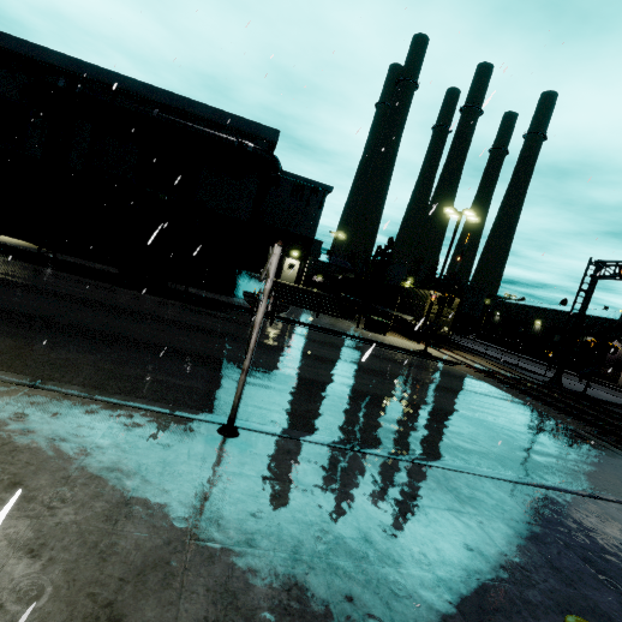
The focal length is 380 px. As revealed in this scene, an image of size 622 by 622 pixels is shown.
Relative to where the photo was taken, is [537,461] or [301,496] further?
[537,461]

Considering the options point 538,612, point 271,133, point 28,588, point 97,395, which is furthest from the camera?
point 271,133

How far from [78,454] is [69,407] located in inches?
46.8

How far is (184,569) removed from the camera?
9.87ft

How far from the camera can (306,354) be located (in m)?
14.4

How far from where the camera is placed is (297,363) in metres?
12.6

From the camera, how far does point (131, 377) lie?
24.0 ft

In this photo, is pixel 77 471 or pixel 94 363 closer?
pixel 77 471

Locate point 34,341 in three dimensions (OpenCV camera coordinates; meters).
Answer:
(-5.73, 0.65, 7.69)

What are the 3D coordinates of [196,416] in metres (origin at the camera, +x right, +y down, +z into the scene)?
(-1.78, 1.64, 5.81)

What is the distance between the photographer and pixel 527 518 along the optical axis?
227 inches

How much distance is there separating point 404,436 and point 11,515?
7.25 meters

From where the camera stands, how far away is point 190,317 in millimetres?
15104

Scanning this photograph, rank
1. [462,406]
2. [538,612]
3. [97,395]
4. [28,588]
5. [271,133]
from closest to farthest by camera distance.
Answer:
[28,588], [538,612], [97,395], [462,406], [271,133]

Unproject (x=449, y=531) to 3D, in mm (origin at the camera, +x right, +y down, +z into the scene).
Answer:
(1716, 2754, 4763)

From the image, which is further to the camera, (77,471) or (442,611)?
(77,471)

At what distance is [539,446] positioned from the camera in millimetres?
11112

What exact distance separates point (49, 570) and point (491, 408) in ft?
48.0

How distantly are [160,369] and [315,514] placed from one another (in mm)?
5308

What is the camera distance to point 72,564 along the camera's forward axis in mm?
2745

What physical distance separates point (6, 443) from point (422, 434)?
26.1 feet

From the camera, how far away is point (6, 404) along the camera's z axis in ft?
15.1

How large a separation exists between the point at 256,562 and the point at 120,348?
6.95 meters
